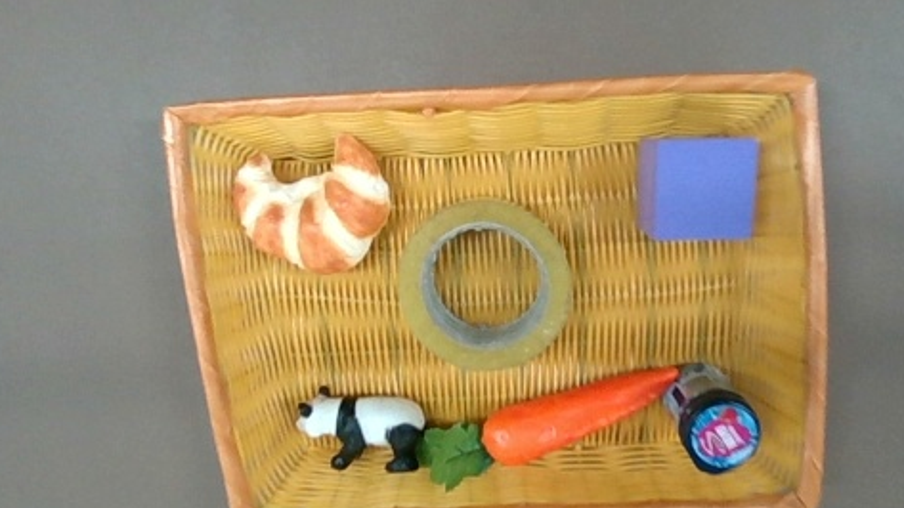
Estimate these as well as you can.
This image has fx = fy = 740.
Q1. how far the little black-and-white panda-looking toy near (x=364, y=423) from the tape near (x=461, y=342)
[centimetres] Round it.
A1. 9 centimetres

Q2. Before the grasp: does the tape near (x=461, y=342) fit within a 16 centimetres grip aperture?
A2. yes

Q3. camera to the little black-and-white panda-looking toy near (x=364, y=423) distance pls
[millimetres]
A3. 513 millimetres

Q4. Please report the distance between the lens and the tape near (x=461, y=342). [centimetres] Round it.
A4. 49 centimetres

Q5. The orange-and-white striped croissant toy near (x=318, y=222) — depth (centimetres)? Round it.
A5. 47 centimetres

